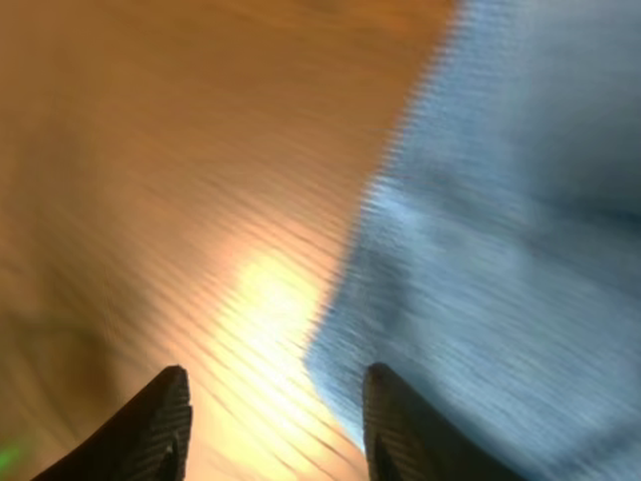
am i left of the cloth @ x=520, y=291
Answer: Yes.
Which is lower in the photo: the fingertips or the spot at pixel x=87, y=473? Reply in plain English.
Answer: The spot at pixel x=87, y=473 is lower in the photo.
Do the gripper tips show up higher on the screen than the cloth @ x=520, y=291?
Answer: No.
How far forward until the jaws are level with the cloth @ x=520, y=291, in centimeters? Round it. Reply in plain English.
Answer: Projected onto the approach axis, the distance from the fingertips to the cloth @ x=520, y=291 comes to 5 cm.
